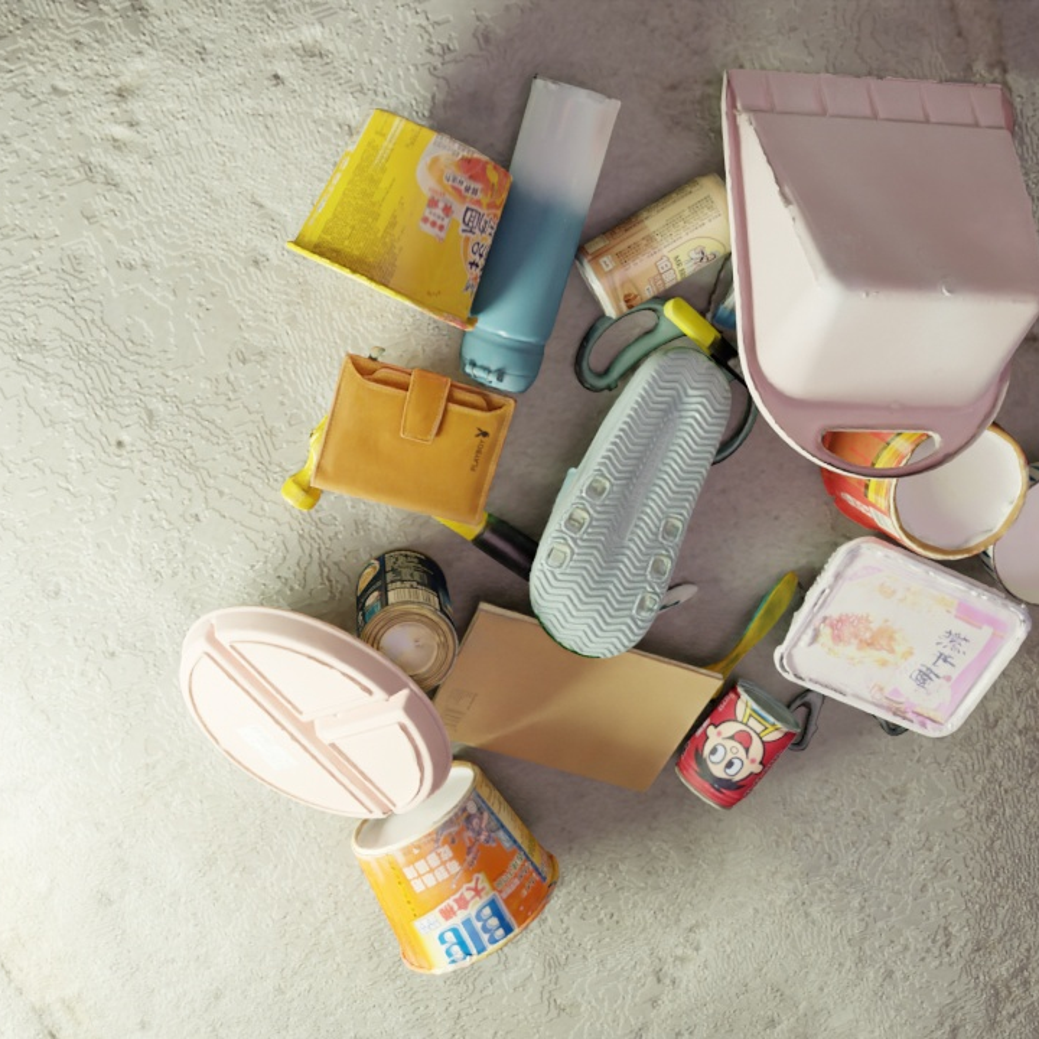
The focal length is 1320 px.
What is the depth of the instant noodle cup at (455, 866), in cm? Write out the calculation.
Edge pixels: (372, 819), (469, 965)
Physical size parallel to the image plane: about 14.3 cm
Size in pixels = sqrt((469 - 372)^2 + (965 - 819)^2) = 175 px
Distance from the camera = focal length * physical size / size in pixels = 1320 * 14.3 / 175 = 107.9 cm
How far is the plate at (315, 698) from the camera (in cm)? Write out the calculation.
Edge pixels: (182, 645), (447, 777)
Physical size parallel to the image plane: about 22.7 cm
Size in pixels = sqrt((447 - 182)^2 + (777 - 645)^2) = 296 px
Distance from the camera = focal length * physical size / size in pixels = 1320 * 22.7 / 296 = 101.2 cm
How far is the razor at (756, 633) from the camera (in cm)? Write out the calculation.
Edge pixels: (798, 576), (716, 674)
Physical size parallel to the image plane: about 10.6 cm
Size in pixels = sqrt((798 - 716)^2 + (674 - 576)^2) = 128 px
Distance from the camera = focal length * physical size / size in pixels = 1320 * 10.6 / 128 = 109.3 cm
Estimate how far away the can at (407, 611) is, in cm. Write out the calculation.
Edge pixels: (419, 551), (419, 688)
Physical size parallel to the image plane: about 10.5 cm
Size in pixels = 688 - 551 = 137 px
Distance from the camera = focal length * physical size / size in pixels = 1320 * 10.5 / 137 = 101.2 cm
